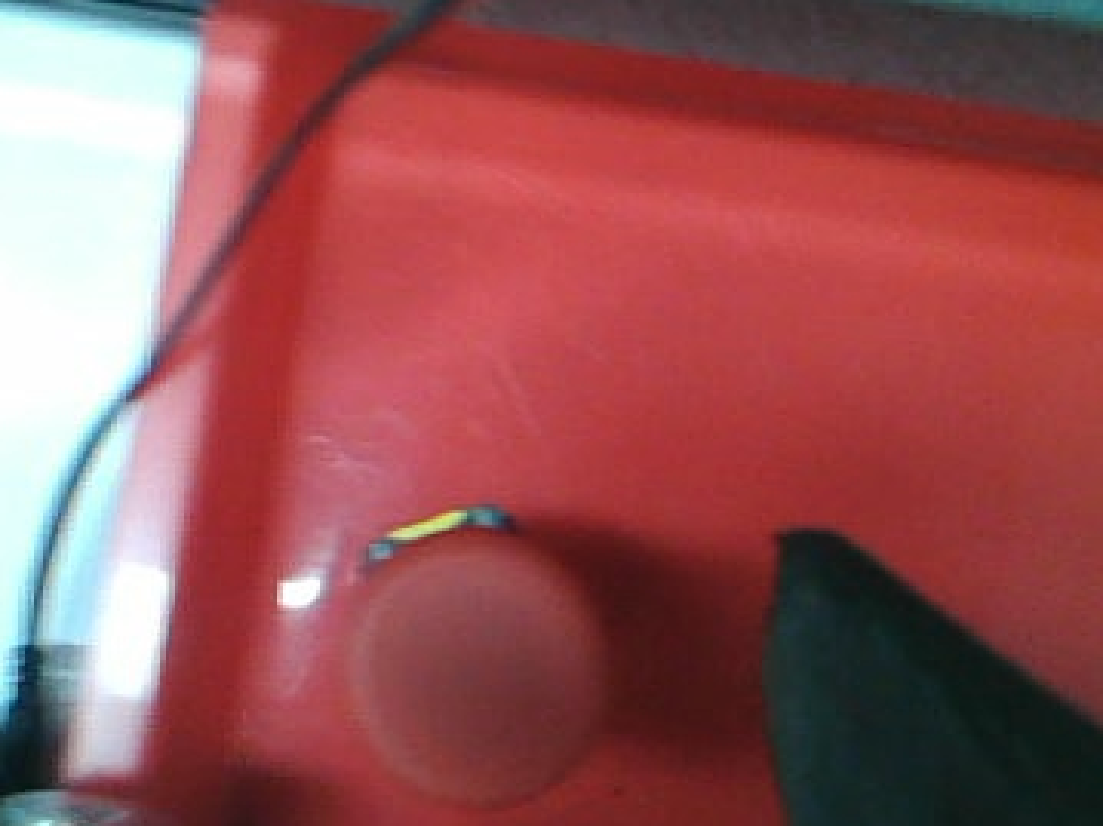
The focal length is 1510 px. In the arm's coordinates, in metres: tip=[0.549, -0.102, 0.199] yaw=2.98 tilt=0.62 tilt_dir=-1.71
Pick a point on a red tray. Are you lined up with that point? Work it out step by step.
Red tray: pixel (671, 308)
Going straight down, the gripper lands at: (406, 666)
Offset right in the image ≈ 0.052 m
Offset up in the image ≈ 0.065 m
Image right, in the arm's axes = (cos(yaw), sin(yaw)) = (cos(2.98), sin(2.98)) = (-0.987, 0.161)
Image up, in the arm's axes = (-sin(yaw), cos(yaw)) = (-0.161, -0.987)
Move = offset right × image right + offset up × image up = 0.052 × (-0.987, 0.161) + 0.065 × (-0.161, -0.987) = (-0.062, -0.056) m
New position = tip + move = (0.549, -0.102) + (-0.062, -0.056) = (0.487, -0.158) m
Length of the move = √((-0.062)² + (-0.056)²) = 0.084 m
Lined up (within 0.02 m)? 0.084 ≥ 0.02, so no
